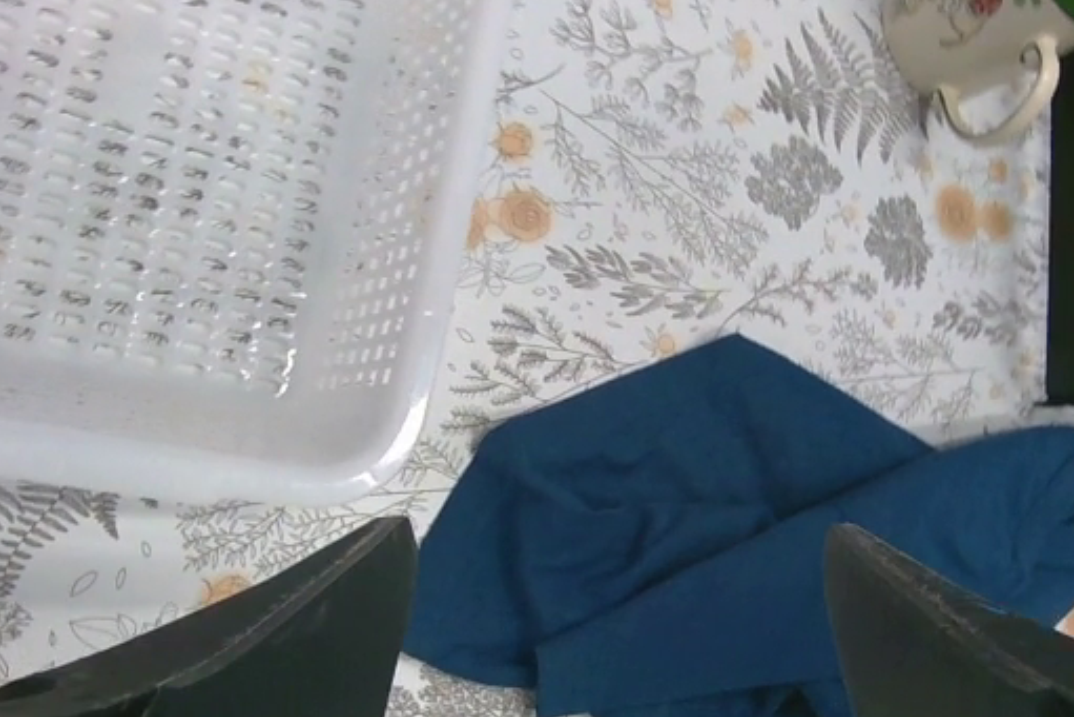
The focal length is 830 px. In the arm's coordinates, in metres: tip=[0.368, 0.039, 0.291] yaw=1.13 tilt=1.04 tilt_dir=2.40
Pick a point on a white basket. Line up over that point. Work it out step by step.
White basket: pixel (225, 123)
Where the gripper would land: (367, 526)
Error right in the picture ≈ -0.070 m
Error up in the picture ≈ 0.181 m
Picture right, in the arm's axes = (cos(yaw), sin(yaw)) = (cos(1.13), sin(1.13)) = (0.427, 0.904)
Picture up, in the arm's axes = (-sin(yaw), cos(yaw)) = (-0.904, 0.427)
Move = error right × picture right + error up × picture up = -0.070 × (0.427, 0.904) + 0.181 × (-0.904, 0.427) = (-0.194, 0.014) m
New position = tip + move = (0.368, 0.039) + (-0.194, 0.014) = (0.174, 0.053) m
Length of the move = √((-0.194)² + 0.014²) = 0.195 m
Lined up already (within 0.02 m)? 0.195 ≥ 0.02, so no
